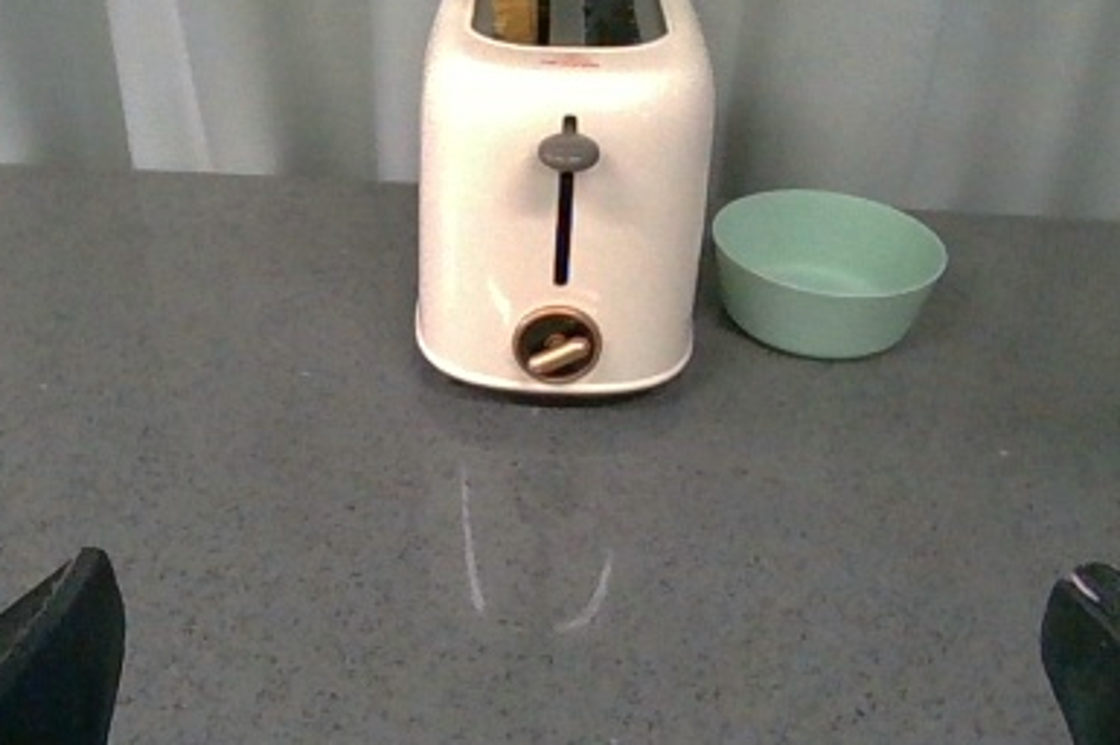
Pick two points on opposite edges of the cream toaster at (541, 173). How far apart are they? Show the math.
Physical size ≈ 12.2 cm
Edge pixels: (420, 168), (704, 180)
Size in the image = √((704 − 420)² + (180 − 168)²) = 284 px
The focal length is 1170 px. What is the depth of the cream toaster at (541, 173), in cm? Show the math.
Distance from the camera = focal length × physical size ÷ size in the image = 1170 × 12.2 ÷ 284 = 50.3 cm
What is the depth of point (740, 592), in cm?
45.2
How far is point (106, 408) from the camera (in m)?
0.553
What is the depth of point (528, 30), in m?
0.531
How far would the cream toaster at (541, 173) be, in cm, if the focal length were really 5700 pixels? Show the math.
Distance from the camera = focal length × physical size ÷ size in the image = 5700 × 12.2 ÷ 284 = 244.9 cm
